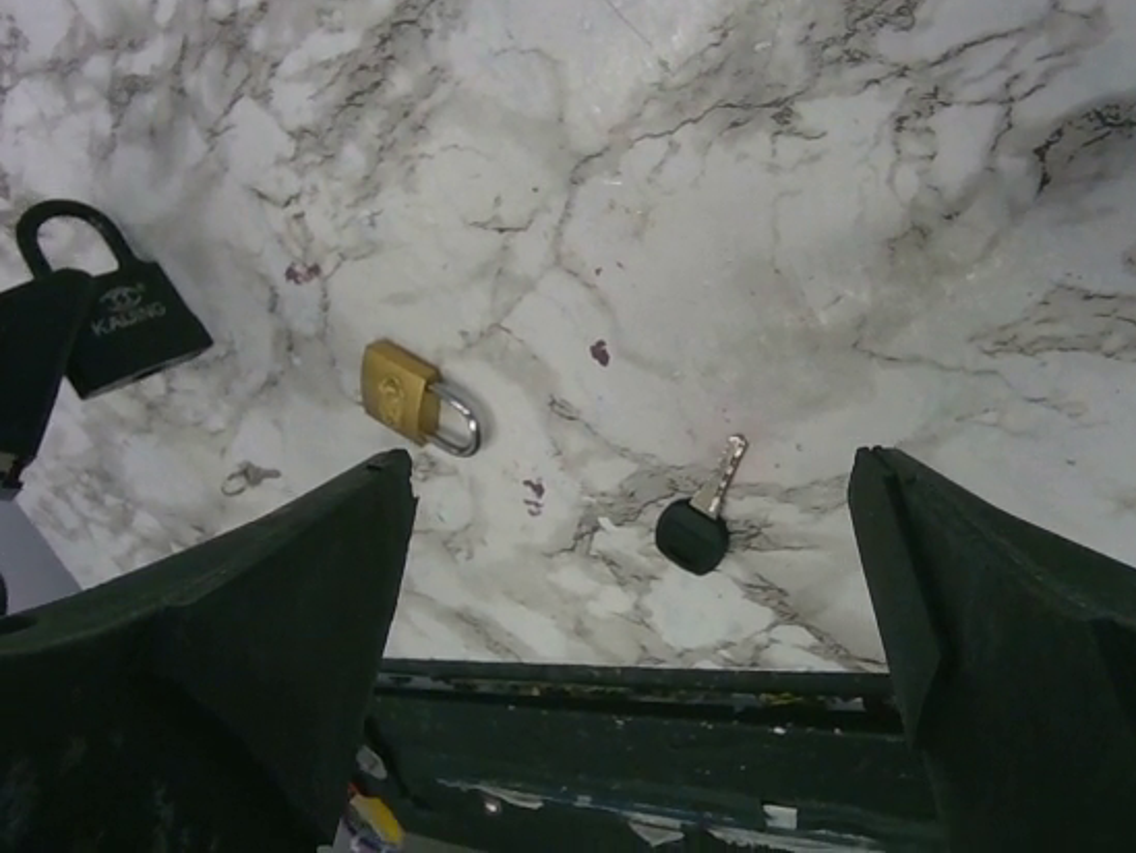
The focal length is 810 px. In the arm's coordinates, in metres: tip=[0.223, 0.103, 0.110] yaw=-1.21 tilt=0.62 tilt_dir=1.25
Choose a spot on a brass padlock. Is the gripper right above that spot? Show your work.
Brass padlock: pixel (402, 386)
Going straight down, the gripper lands at: (823, 281)
Gap right in the image ≈ -0.163 m
Gap up in the image ≈ -0.070 m
Image right, in the arm's axes = (cos(yaw), sin(yaw)) = (cos(-1.21), sin(-1.21)) = (0.353, -0.936)
Image up, in the arm's axes = (-sin(yaw), cos(yaw)) = (0.936, 0.353)
Move = gap right × image right + gap up × image up = -0.163 × (0.353, -0.936) + (-0.070) × (0.936, 0.353) = (-0.123, 0.128) m
Goal = tip + move = (0.223, 0.103) + (-0.123, 0.128) = (0.100, 0.231) m
Length of the move = √((-0.123)² + 0.128²) = 0.178 m
Lined up (within 0.02 m)? 0.178 ≥ 0.02, so no
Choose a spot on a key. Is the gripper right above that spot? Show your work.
Key: pixel (692, 533)
Going straight down, the gripper lands at: (823, 281)
Gap right in the image ≈ -0.040 m
Gap up in the image ≈ -0.103 m
Image right, in the arm's axes = (cos(yaw), sin(yaw)) = (cos(-1.21), sin(-1.21)) = (0.353, -0.936)
Image up, in the arm's axes = (-sin(yaw), cos(yaw)) = (0.936, 0.353)
Move = gap right × image right + gap up × image up = -0.040 × (0.353, -0.936) + (-0.103) × (0.936, 0.353) = (-0.111, 0.001) m
Goal = tip + move = (0.223, 0.103) + (-0.111, 0.001) = (0.112, 0.104) m
Length of the move = √((-0.111)² + 0.001²) = 0.111 m
Lined up (within 0.02 m)? 0.111 ≥ 0.02, so no
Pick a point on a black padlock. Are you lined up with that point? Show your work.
Black padlock: pixel (139, 330)
Going straight down, the gripper lands at: (823, 281)
Gap right in the image ≈ -0.312 m
Gap up in the image ≈ -0.070 m
Image right, in the arm's axes = (cos(yaw), sin(yaw)) = (cos(-1.21), sin(-1.21)) = (0.353, -0.936)
Image up, in the arm's axes = (-sin(yaw), cos(yaw)) = (0.936, 0.353)
Move = gap right × image right + gap up × image up = -0.312 × (0.353, -0.936) + (-0.070) × (0.936, 0.353) = (-0.176, 0.267) m
Goal = tip + move = (0.223, 0.103) + (-0.176, 0.267) = (0.047, 0.370) m
Length of the move = √((-0.176)² + 0.267²) = 0.320 m
Lined up (within 0.02 m)? 0.320 ≥ 0.02, so no
